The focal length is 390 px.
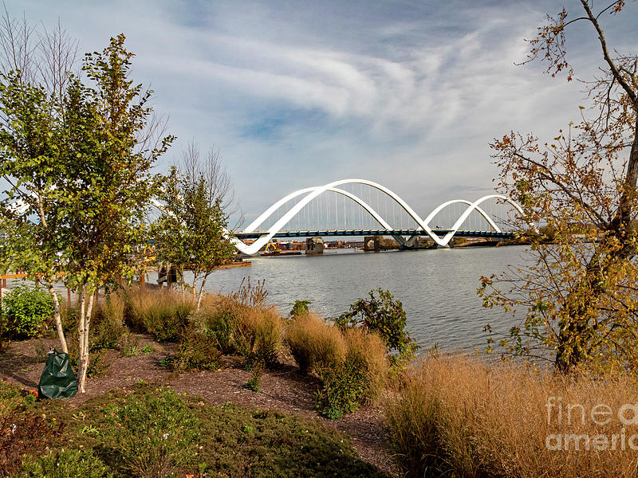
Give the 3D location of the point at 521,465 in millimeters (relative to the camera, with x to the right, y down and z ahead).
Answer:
(1298, 1456, 2454)

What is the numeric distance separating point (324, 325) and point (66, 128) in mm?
5167

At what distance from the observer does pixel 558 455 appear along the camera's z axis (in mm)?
2384

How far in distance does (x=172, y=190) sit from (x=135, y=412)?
30.0 ft

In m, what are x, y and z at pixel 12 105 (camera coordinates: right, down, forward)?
(-3.93, -1.71, 5.16)

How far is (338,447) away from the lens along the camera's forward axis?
404 centimetres

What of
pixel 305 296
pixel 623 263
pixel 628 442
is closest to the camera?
pixel 628 442

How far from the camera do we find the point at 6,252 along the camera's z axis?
197 inches

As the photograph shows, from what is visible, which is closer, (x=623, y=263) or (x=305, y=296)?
(x=623, y=263)

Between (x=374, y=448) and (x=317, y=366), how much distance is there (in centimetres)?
231

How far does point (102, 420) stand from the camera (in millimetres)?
4492

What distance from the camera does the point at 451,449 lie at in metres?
3.01

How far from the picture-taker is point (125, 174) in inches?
227

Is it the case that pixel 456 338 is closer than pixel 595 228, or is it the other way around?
pixel 595 228

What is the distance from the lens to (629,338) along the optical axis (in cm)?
386

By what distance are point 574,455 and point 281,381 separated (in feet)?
15.7

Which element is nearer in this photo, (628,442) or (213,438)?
(628,442)

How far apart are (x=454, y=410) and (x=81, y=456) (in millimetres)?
3151

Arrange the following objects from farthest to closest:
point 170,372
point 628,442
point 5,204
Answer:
1. point 170,372
2. point 5,204
3. point 628,442

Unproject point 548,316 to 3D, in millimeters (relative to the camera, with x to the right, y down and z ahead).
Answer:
(2419, 822, 4025)

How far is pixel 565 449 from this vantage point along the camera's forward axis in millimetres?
2417

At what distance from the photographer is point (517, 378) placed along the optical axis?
3621 mm

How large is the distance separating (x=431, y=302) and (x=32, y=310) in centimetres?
1577
